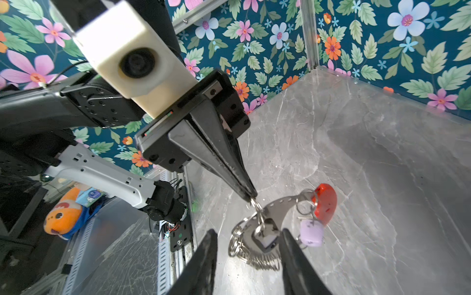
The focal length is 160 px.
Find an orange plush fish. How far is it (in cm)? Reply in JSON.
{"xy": [62, 217], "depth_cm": 65.4}
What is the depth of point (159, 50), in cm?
8.8
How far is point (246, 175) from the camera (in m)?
0.13
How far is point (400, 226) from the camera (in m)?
0.32
